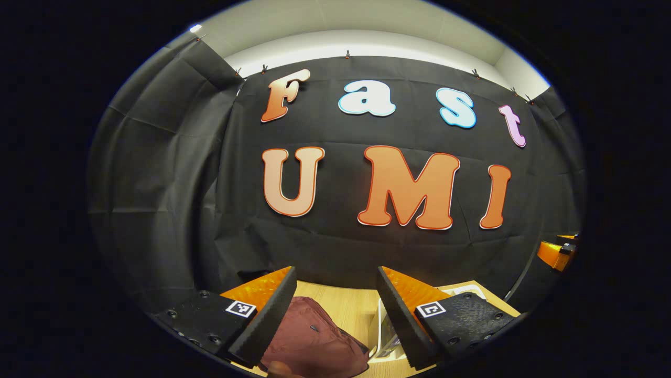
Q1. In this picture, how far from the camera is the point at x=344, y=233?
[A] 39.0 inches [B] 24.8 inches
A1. B

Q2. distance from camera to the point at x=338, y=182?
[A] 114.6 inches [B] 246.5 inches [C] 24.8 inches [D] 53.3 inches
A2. C

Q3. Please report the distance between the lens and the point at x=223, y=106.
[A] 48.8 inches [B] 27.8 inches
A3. B

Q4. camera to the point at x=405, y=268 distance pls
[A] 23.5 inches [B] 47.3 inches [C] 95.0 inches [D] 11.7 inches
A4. A

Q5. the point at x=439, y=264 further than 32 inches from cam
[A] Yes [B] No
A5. B

